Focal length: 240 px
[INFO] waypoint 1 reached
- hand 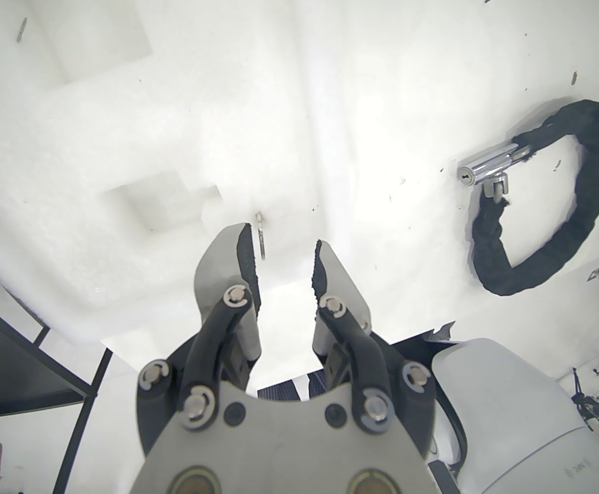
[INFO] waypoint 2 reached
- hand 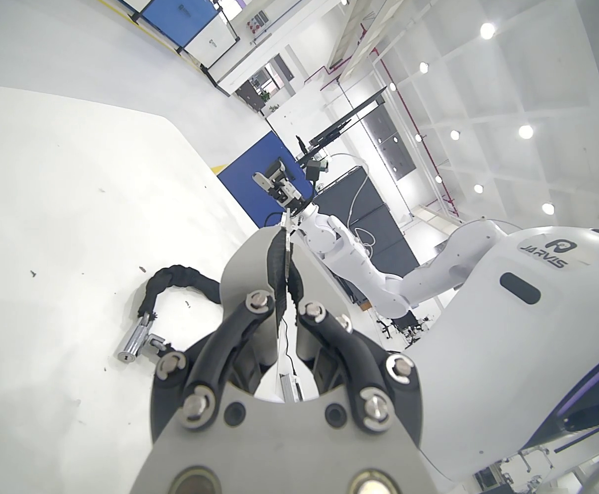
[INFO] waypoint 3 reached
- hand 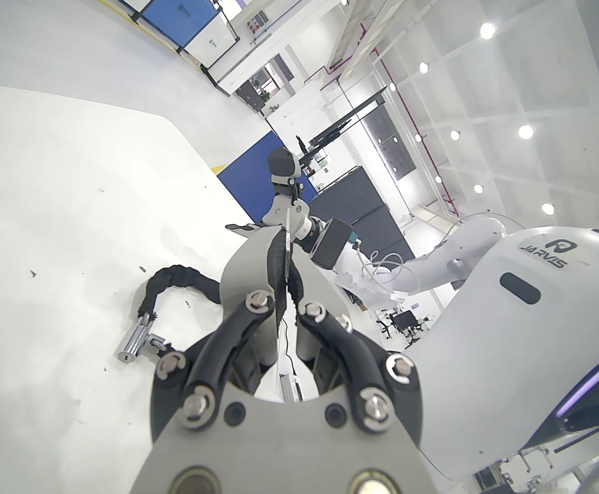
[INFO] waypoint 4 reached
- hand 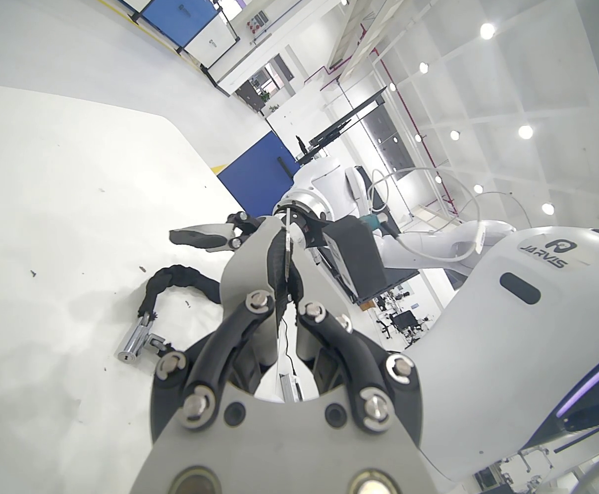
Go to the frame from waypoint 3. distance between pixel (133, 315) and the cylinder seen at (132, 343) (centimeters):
4.4
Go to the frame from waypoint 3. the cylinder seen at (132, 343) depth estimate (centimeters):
22.9
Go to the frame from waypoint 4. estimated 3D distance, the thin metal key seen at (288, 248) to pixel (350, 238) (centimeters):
8.2
